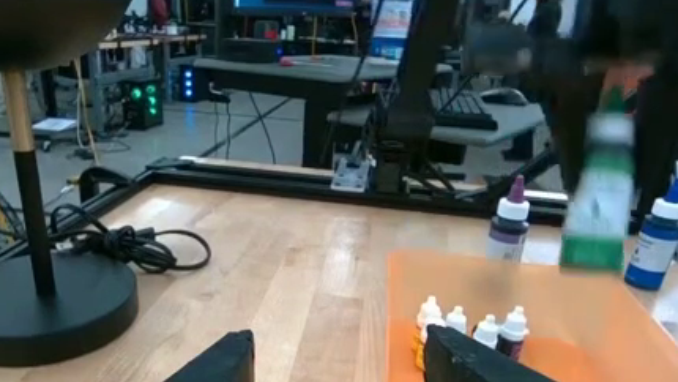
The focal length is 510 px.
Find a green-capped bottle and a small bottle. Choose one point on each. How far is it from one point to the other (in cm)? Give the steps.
Green-capped bottle: pixel (596, 220), depth ≈ 30.8 cm
Small bottle: pixel (659, 235), depth ≈ 52.5 cm
Gap in the image plane ≈ 19.8 cm
Depth gap = 52.5 − 30.8 = 21.7 cm
Total distance = √(gap in the image plane² + depth gap²) = √(19.8² + 21.7²) = 29.4 cm
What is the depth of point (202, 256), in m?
0.57
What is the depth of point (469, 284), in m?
0.45
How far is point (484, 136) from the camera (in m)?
0.98
